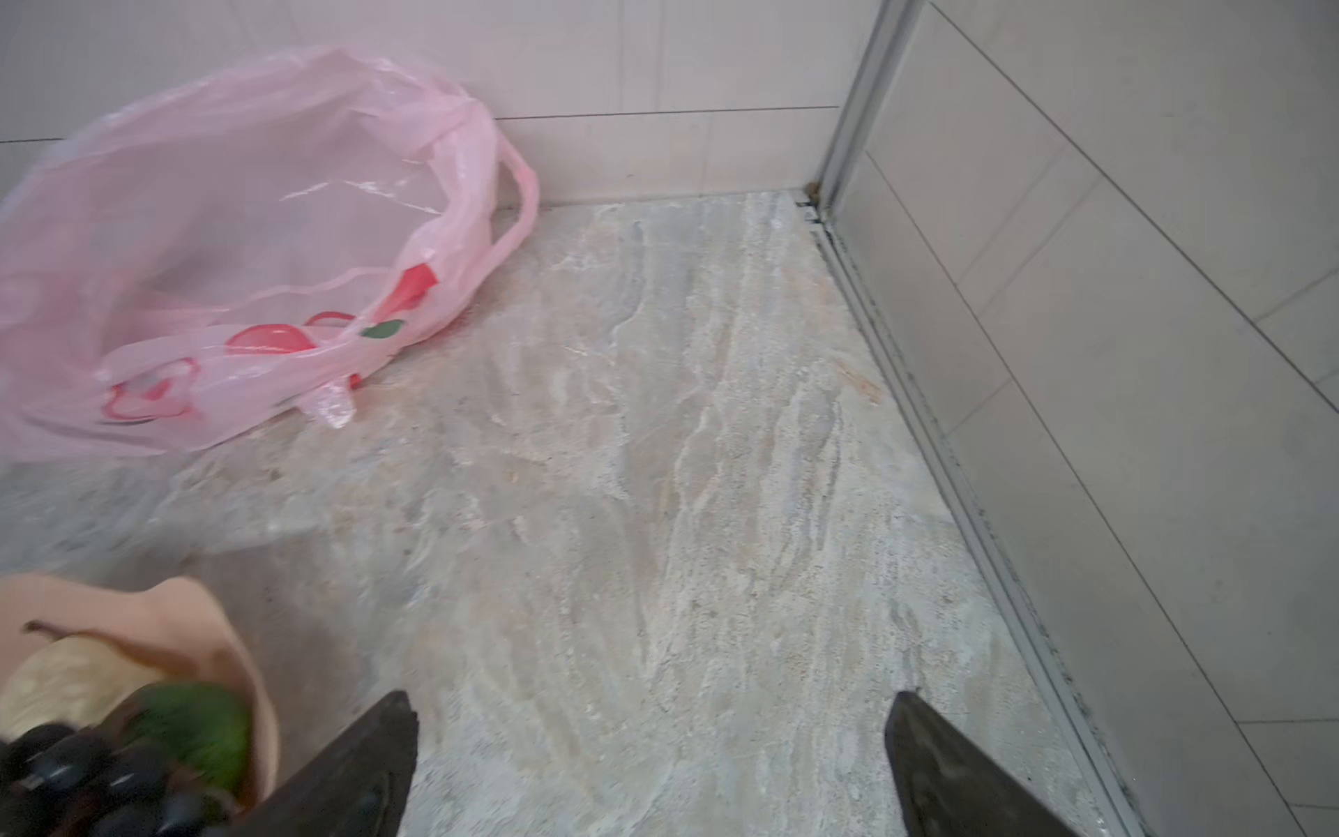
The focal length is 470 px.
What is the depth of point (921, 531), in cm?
36.2
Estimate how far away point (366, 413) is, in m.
0.39
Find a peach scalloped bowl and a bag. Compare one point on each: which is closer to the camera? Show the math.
Peach scalloped bowl: pixel (169, 620), depth ≈ 25.5 cm
Bag: pixel (248, 236), depth ≈ 47.5 cm
Depths: 25.5 < 47.5
Closer to the camera: peach scalloped bowl
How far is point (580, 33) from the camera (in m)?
0.42
